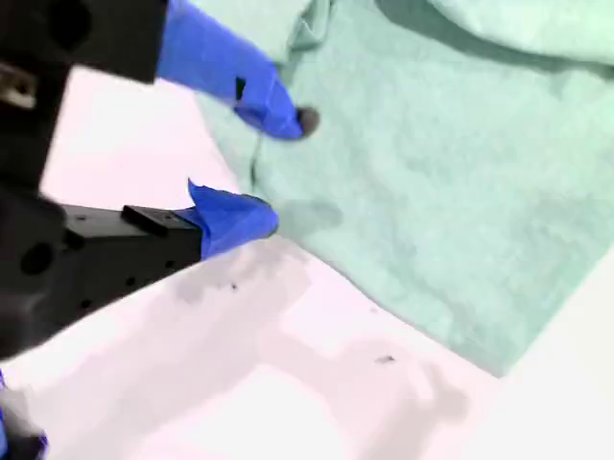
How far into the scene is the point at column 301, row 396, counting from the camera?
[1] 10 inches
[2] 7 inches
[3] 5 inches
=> 2
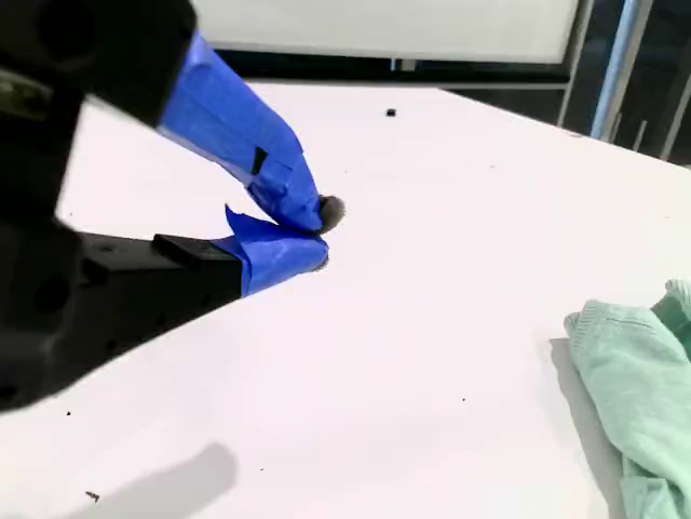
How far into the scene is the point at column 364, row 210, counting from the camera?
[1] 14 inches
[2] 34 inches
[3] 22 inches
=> 1
